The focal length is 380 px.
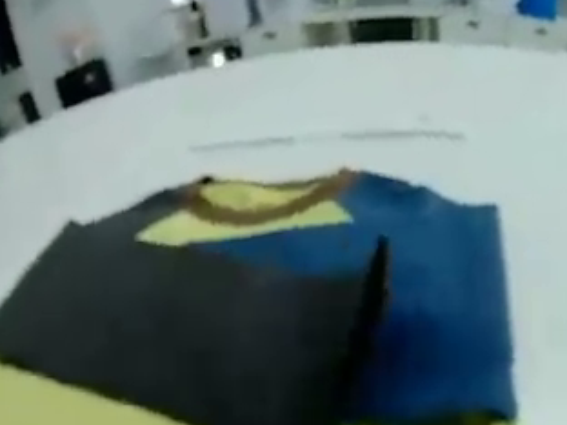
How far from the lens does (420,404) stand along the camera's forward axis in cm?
12.1

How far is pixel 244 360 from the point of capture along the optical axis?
16.1 cm

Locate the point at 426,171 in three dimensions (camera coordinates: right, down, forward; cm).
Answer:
(11.1, -3.4, 28.6)

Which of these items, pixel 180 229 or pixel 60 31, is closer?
pixel 180 229

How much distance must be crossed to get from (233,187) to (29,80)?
3194 millimetres

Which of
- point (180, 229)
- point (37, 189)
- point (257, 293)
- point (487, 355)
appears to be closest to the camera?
point (487, 355)

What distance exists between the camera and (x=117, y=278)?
0.239m

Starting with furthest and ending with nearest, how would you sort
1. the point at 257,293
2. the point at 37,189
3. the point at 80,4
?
the point at 80,4, the point at 37,189, the point at 257,293

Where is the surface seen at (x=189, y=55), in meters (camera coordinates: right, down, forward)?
(-0.831, -1.399, 3.102)

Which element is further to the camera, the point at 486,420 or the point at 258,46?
the point at 258,46

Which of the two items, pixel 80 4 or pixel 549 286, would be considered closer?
pixel 549 286

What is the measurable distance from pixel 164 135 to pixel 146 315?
0.373m

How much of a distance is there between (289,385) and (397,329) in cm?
5.4

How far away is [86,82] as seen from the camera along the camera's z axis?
7.451 feet

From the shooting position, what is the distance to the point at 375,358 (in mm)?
147

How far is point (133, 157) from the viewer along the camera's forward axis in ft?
1.552

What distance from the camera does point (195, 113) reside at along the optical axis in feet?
1.914

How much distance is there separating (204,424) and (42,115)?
10.934ft

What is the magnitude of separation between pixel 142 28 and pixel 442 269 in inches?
119.89

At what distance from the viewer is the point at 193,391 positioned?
0.154m

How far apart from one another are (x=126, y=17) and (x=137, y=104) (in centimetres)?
217.2

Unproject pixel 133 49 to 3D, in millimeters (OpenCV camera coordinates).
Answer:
(-1116, -1233, 2508)

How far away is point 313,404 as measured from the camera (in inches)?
5.32
